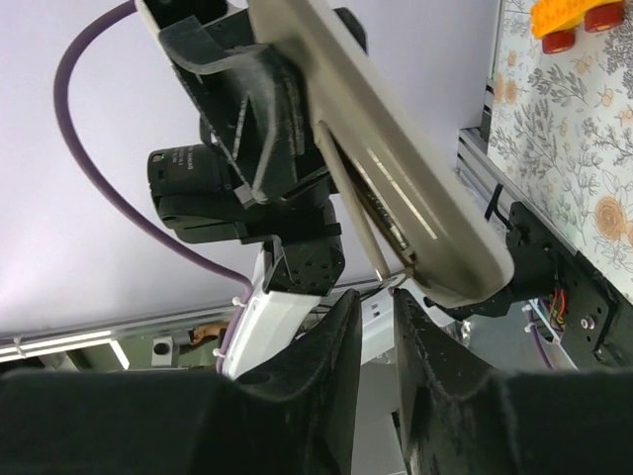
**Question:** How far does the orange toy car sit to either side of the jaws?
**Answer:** Right 16.0 centimeters

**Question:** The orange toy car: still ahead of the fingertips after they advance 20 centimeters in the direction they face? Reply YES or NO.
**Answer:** YES

